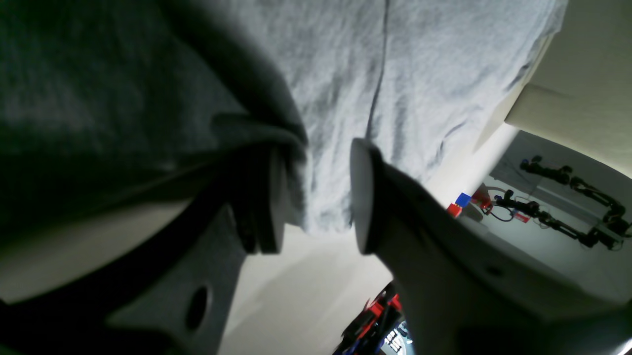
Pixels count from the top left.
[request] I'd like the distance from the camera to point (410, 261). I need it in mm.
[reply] Close to 76 millimeters.
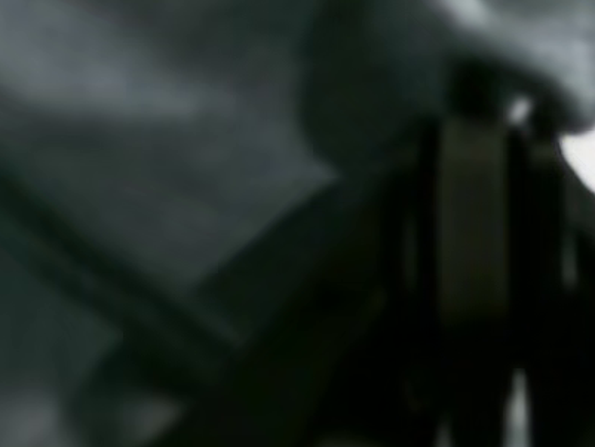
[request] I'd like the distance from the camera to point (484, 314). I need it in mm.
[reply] Close to 93 millimeters.
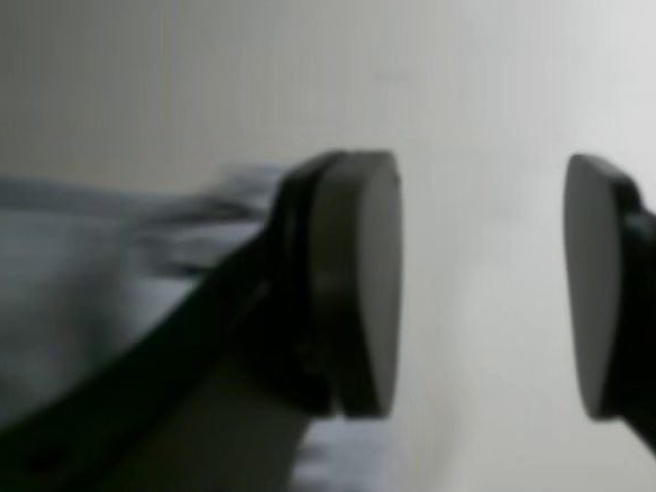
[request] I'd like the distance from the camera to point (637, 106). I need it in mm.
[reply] Close to 256 millimeters.
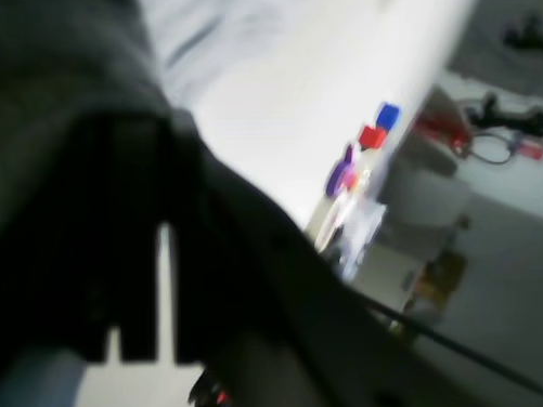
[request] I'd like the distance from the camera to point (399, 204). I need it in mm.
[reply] Close to 4838 millimeters.
